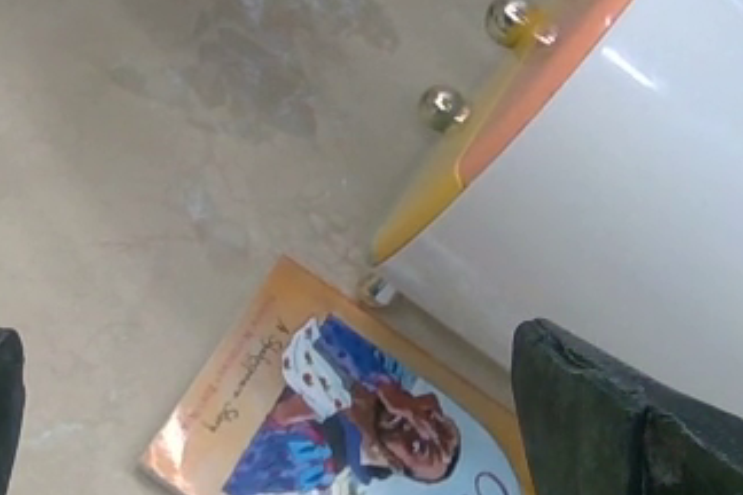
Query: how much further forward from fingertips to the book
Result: 11.6 cm.
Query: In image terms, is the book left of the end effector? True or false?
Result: False.
